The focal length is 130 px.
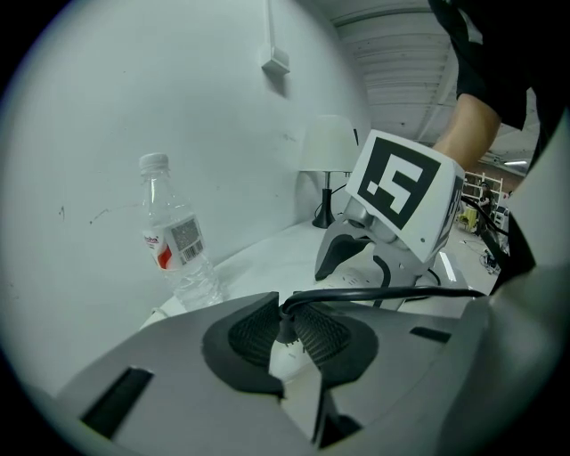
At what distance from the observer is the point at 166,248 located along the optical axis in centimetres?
10.9

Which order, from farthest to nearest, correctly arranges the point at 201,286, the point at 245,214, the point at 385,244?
the point at 245,214 > the point at 201,286 > the point at 385,244

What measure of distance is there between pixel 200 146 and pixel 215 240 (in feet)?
0.696

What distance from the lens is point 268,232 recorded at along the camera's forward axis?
0.429 meters

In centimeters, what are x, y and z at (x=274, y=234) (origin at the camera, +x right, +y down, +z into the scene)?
(-3.5, 2.3, 44.4)

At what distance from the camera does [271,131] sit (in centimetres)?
35.0

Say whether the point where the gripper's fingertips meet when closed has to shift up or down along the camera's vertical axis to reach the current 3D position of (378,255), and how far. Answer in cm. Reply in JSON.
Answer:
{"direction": "up", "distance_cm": 2.6}

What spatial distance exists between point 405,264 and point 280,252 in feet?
0.921

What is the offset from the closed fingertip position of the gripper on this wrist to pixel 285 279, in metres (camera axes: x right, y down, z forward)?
(-0.008, 0.047, 0.141)

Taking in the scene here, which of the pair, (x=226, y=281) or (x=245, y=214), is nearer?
(x=226, y=281)

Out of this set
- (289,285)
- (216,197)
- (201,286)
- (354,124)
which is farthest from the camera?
(354,124)

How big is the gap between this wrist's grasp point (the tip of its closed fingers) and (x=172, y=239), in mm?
129

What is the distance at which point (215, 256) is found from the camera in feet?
1.007

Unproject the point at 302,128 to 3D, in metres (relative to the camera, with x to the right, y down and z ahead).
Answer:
(0.065, -0.381, 0.444)

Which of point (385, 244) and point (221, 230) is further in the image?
point (221, 230)

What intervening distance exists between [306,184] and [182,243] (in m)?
0.498

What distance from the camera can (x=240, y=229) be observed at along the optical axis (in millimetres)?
348

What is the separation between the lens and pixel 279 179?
16.44 inches

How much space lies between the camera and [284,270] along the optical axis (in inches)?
10.90

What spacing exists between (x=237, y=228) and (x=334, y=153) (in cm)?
33.6

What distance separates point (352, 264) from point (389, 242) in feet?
0.626

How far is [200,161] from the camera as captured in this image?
0.237 meters

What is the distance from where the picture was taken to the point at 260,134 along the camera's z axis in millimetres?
328

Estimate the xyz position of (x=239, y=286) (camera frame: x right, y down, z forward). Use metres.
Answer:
(-0.088, 0.112, 0.237)

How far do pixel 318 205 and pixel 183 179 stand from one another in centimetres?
55.9

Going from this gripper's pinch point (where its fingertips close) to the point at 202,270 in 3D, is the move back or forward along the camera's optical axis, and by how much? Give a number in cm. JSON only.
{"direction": "forward", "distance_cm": 4.4}
